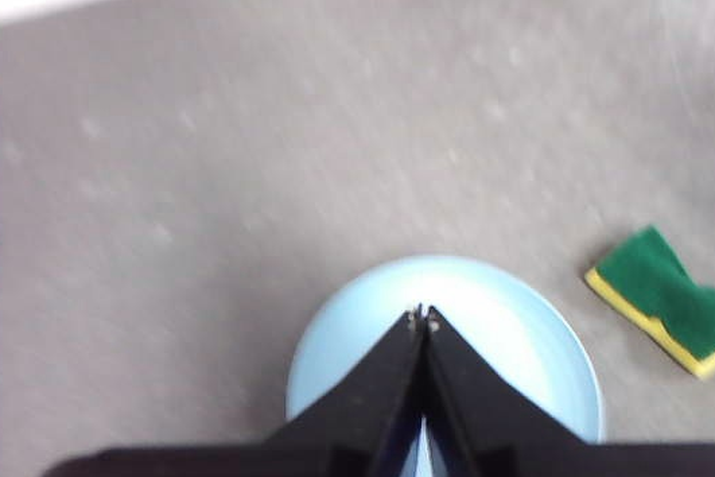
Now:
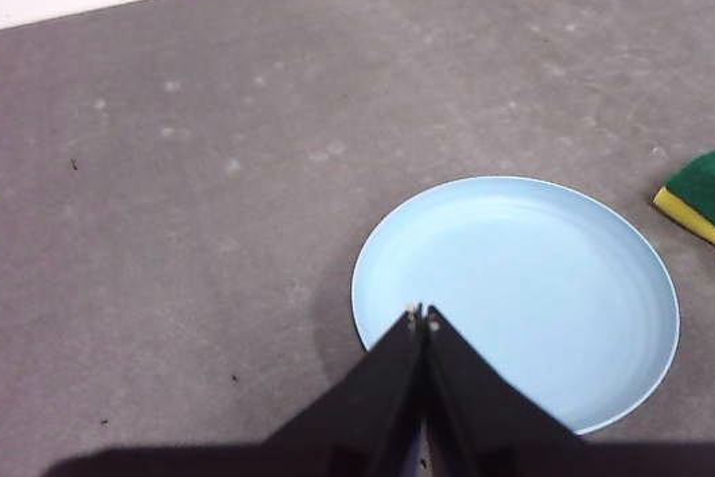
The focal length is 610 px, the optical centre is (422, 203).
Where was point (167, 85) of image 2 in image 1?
[86, 127]
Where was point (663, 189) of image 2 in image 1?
[594, 269]
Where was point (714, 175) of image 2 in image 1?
[642, 262]
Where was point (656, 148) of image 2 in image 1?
[590, 211]
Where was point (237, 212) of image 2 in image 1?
[169, 294]
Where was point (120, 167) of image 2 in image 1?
[40, 238]
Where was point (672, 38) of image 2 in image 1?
[613, 72]
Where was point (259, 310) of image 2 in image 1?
[195, 415]
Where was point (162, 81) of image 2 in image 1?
[80, 122]
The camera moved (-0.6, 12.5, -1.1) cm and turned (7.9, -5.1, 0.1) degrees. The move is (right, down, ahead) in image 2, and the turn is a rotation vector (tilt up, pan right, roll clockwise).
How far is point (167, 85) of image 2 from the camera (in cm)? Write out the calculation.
In image 1: (86, 127)
Lens distortion: small
Corrected for the turn = (86, 127) rotated by (-7.9, 5.1, -0.1) degrees = (156, 213)
Parallax in y = 213 - 85 = 128 px
Pixels from centre = 213 - 203 = 10 px
Depth = (focal length * move down - pixels from centre * move ahead) / parallax = (610 * 12.5 - 10 * (-1.1)) / 128 = (7625 - (-11)) / 128 = 7636 / 128 = 59.7 cm
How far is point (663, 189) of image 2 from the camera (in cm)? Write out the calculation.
In image 1: (594, 269)
Lens distortion: small
Corrected for the turn = (594, 269) rotated by (-7.9, 5.1, -0.1) degrees = (660, 359)
Parallax in y = 359 - 189 = 170 px
Pixels from centre = 359 - 203 = 156 px
Depth = (focal length * move down - pixels from centre * move ahead) / parallax = (610 * 12.5 - 156 * (-1.1)) / 170 = (7625 - (-171.6)) / 170 = 7796.6 / 170 = 45.9 cm
